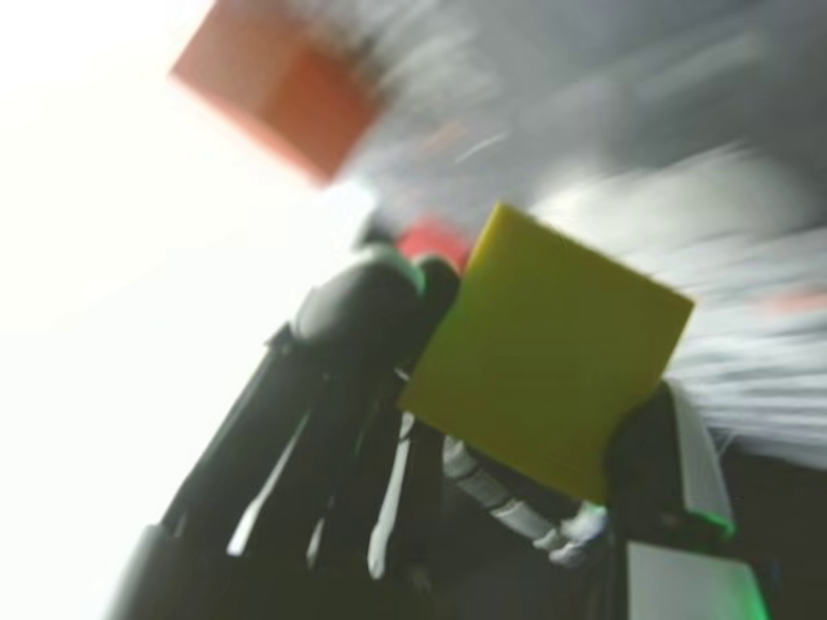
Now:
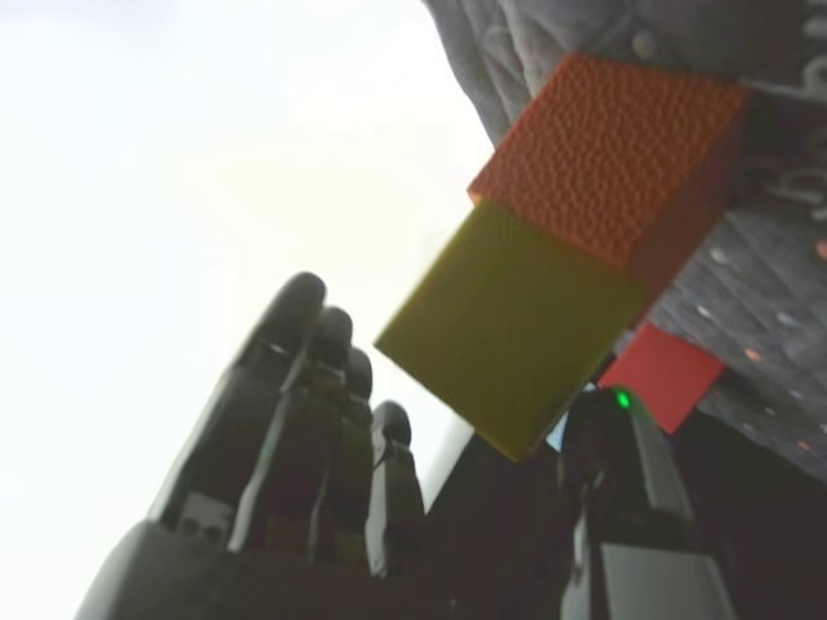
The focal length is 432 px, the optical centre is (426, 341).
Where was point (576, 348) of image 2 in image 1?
moved
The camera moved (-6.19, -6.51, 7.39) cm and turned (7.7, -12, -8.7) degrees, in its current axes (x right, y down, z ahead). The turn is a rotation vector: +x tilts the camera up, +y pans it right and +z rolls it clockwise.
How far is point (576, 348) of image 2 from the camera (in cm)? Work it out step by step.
Same point in image 1: it moved, so can't triangulate
Depth by eye ≈ 10.1 cm
